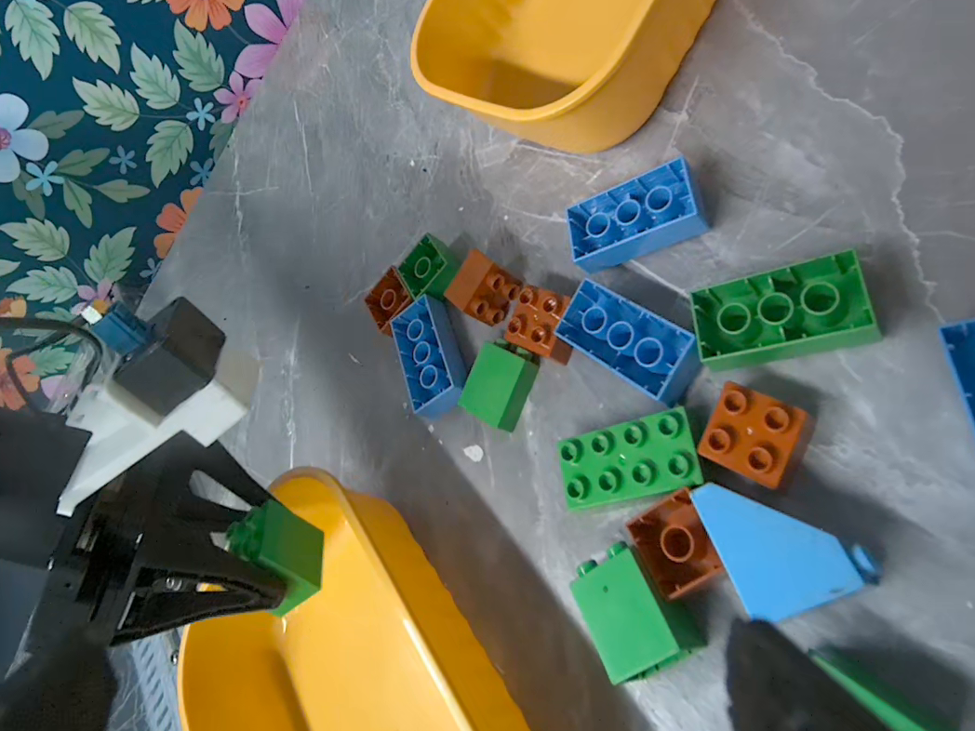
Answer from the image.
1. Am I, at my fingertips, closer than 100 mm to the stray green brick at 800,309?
no
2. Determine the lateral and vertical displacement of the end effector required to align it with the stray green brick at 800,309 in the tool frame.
164 mm to the right; 33 mm down
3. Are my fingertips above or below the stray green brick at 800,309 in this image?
below
